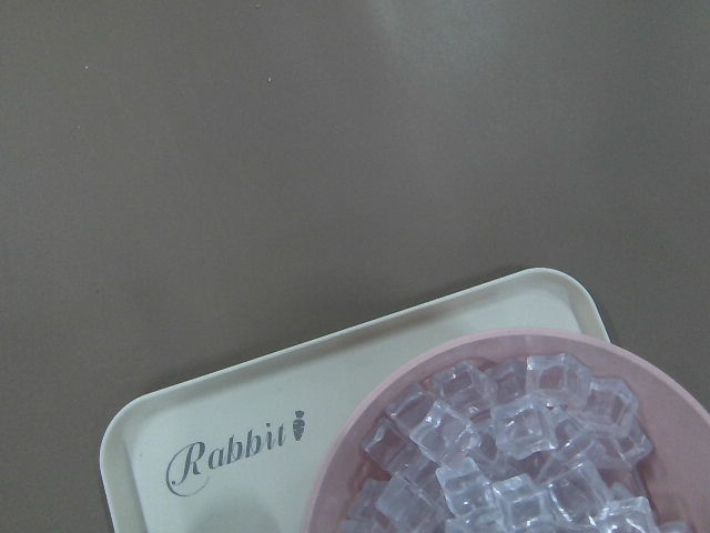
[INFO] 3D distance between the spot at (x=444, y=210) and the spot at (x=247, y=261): 0.132 m
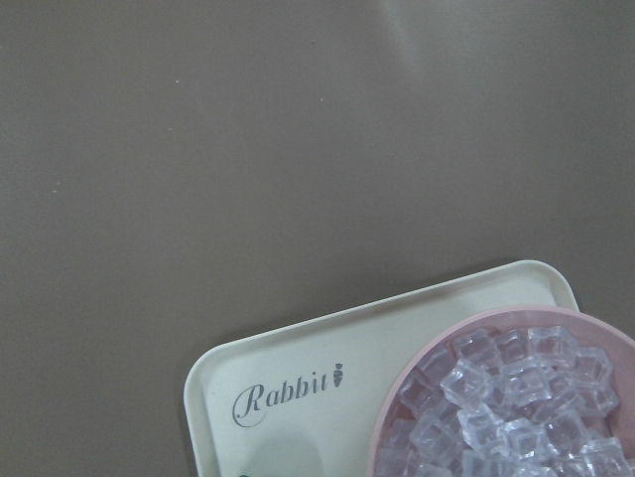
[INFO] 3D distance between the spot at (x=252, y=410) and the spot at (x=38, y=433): 0.154 m
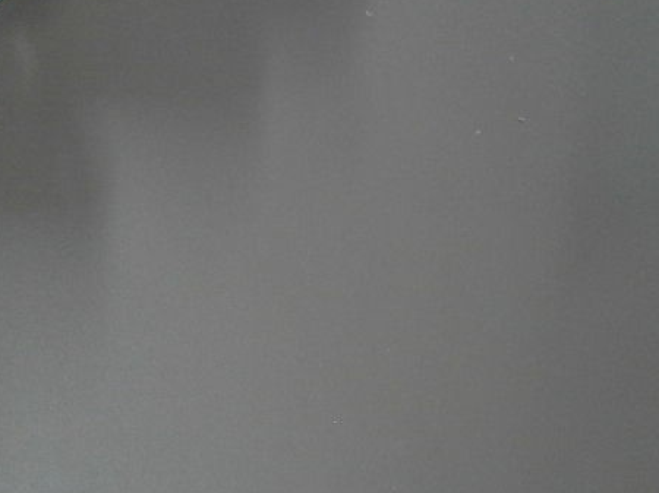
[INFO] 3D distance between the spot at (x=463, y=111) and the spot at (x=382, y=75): 0.043 m
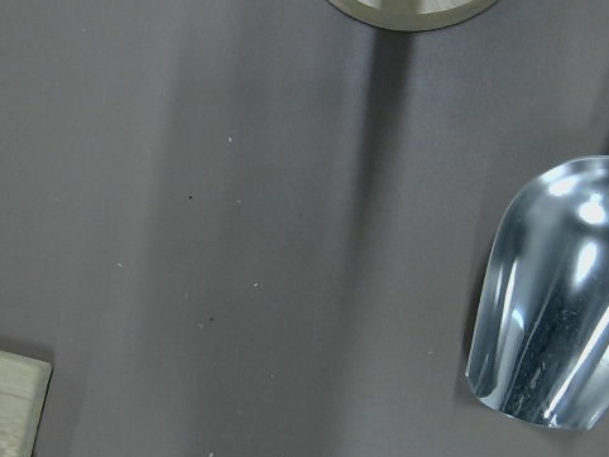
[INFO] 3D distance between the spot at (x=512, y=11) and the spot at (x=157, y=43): 0.221 m
